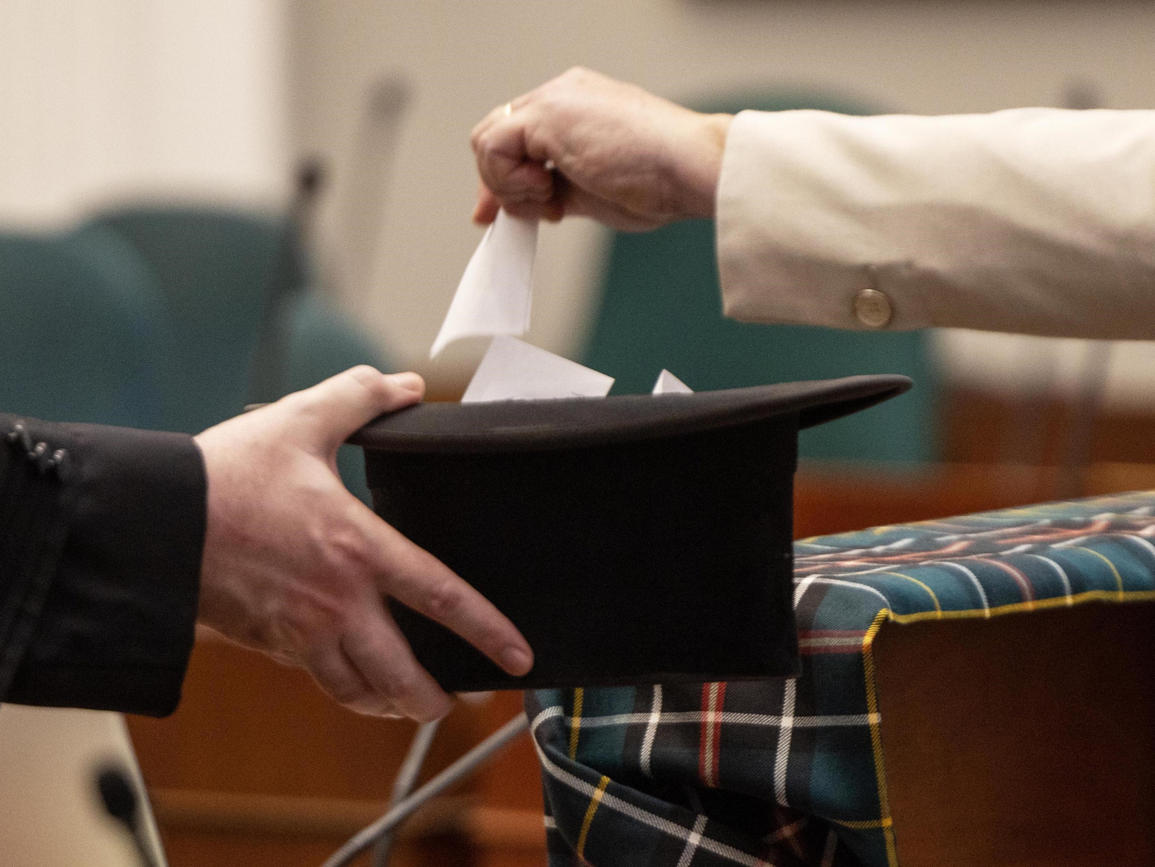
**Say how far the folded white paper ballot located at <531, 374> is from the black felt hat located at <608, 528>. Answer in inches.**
4.0

